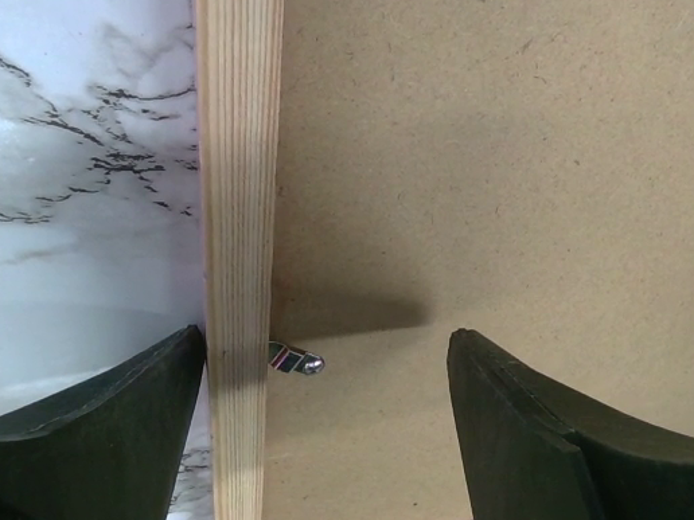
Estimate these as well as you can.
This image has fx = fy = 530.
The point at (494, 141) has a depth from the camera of 14.1 cm.
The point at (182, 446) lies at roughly 12.9 cm from the camera.
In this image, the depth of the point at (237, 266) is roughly 12.8 cm.
